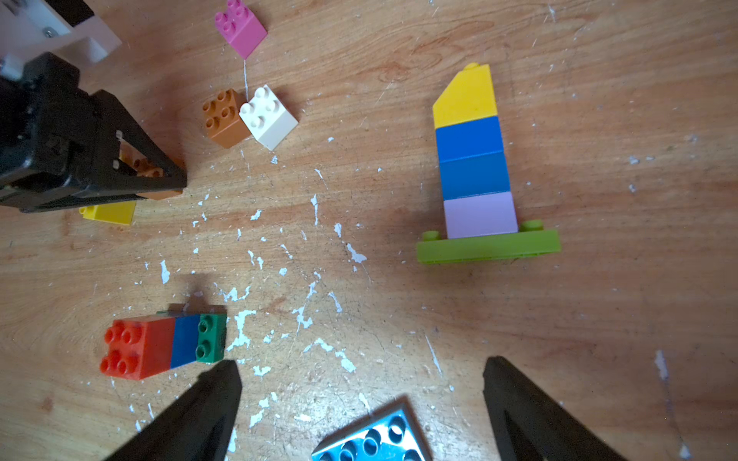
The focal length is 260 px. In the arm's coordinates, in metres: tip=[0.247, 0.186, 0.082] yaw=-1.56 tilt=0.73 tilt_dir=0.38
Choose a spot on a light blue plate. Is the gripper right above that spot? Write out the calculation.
Light blue plate: at (371, 439)
Where the gripper would land: (397, 335)
Offset right in the image: about -0.014 m
Offset up in the image: about -0.049 m
Image right, in the arm's axes = (cos(yaw), sin(yaw)) = (cos(-1.56), sin(-1.56)) = (0.011, -1.000)
Image up, in the arm's axes = (-sin(yaw), cos(yaw)) = (1.000, 0.011)
Move = offset right * image right + offset up * image up = -0.014 * (0.011, -1.000) + (-0.049) * (1.000, 0.011) = (-0.049, 0.013) m
Target = tip + move = (0.247, 0.186) + (-0.049, 0.013) = (0.198, 0.199) m
Length of the move = sqrt((-0.049)^2 + 0.013^2) = 0.051 m
Lined up (within 0.02 m)? 0.051 >= 0.02, so no
